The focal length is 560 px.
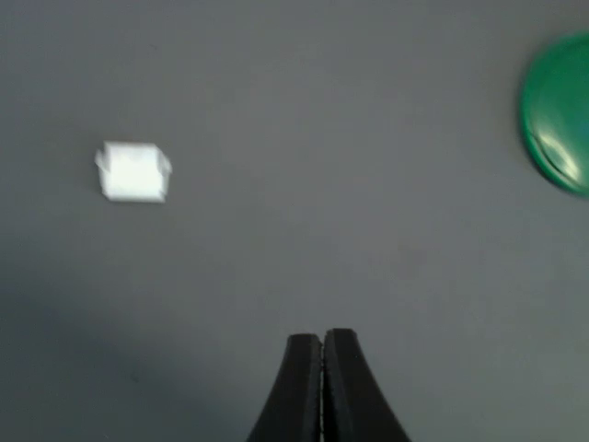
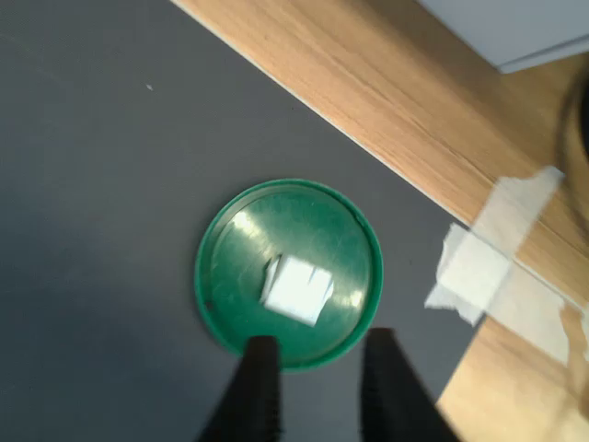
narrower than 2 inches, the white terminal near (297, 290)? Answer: yes
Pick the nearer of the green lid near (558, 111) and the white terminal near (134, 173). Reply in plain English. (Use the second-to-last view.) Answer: Closer: the white terminal
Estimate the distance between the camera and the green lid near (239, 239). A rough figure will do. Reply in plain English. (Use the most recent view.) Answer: Roughly 10 inches.
